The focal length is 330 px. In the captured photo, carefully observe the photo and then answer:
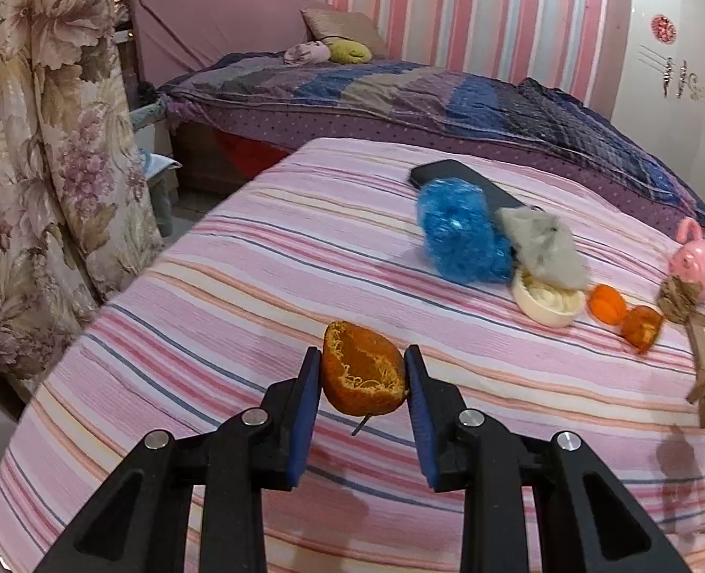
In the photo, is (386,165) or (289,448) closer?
(289,448)

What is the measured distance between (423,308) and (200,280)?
0.521ft

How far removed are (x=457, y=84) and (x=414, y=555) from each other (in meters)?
1.39

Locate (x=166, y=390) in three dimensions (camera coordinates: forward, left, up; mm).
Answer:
(156, 103, -58)

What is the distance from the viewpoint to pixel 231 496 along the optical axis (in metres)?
0.05

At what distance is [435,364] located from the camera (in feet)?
0.61

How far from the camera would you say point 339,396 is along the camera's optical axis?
102 millimetres

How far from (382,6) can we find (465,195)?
113.22 inches

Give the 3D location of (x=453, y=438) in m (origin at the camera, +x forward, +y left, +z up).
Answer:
(0.072, -0.025, -0.038)

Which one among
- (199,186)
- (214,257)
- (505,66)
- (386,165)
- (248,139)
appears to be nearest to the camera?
(214,257)

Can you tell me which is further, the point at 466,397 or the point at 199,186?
the point at 199,186

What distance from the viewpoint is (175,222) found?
1.20 meters

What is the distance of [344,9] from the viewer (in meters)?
2.10

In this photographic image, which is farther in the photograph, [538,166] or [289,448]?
[538,166]

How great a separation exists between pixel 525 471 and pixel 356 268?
195mm

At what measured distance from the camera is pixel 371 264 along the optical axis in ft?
0.81

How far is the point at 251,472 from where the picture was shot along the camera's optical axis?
6.0cm

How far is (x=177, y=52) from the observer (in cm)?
105.5

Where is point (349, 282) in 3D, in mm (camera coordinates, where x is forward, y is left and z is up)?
(232, 2, 3)

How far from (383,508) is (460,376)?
8.9cm

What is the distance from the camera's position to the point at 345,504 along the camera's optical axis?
0.408ft

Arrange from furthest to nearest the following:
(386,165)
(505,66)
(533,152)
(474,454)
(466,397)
(505,66)
(533,152)
(386,165)
(466,397)
(474,454)

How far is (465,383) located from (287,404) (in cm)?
12.7
